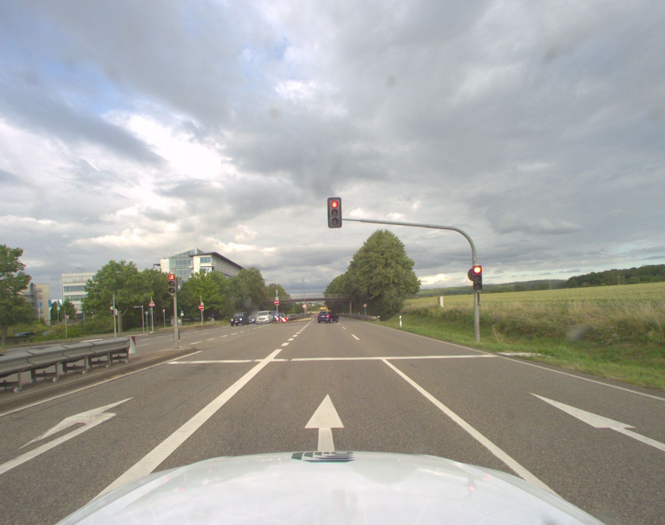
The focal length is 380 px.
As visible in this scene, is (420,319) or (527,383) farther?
(420,319)

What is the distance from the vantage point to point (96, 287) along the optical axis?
5324cm

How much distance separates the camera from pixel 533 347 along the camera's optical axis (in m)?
13.6

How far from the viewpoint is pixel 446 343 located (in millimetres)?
16000

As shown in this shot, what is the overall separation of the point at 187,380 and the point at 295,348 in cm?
733

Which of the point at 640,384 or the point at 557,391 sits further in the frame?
the point at 640,384

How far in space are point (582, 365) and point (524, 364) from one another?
1253 millimetres

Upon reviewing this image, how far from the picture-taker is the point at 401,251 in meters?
59.9

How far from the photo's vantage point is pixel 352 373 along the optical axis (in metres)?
8.75

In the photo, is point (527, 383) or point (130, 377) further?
point (130, 377)

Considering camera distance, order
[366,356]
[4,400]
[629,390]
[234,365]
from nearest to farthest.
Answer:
[4,400]
[629,390]
[234,365]
[366,356]

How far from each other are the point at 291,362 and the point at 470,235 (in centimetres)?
1093

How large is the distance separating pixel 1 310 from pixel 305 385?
55.7m

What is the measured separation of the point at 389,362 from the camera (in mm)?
10549

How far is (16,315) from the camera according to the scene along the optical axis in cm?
4554

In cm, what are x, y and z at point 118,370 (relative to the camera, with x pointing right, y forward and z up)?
(-555, 924, -275)

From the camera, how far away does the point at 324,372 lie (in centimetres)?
894

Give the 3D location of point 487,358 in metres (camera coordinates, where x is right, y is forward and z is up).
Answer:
(4.65, 11.28, -2.85)

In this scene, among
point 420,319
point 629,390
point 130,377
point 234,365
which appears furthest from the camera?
point 420,319

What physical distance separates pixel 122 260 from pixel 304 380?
5918cm

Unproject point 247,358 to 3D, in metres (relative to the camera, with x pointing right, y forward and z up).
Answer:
(-2.84, 12.11, -3.16)

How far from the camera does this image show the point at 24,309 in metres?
46.1

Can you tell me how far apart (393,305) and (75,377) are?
48624mm
